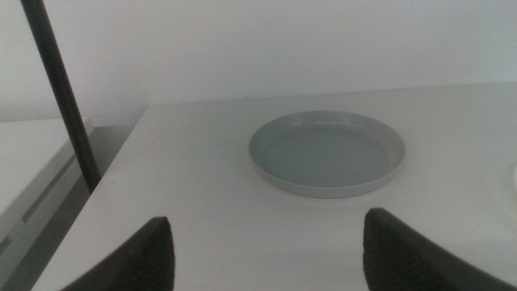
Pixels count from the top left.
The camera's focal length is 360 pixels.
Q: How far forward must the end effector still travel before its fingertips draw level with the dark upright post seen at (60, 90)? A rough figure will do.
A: 0.29 meters
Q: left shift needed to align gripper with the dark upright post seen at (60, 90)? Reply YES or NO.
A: YES
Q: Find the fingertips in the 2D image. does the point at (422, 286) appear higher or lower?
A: lower
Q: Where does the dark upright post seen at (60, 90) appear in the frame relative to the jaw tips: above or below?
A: above
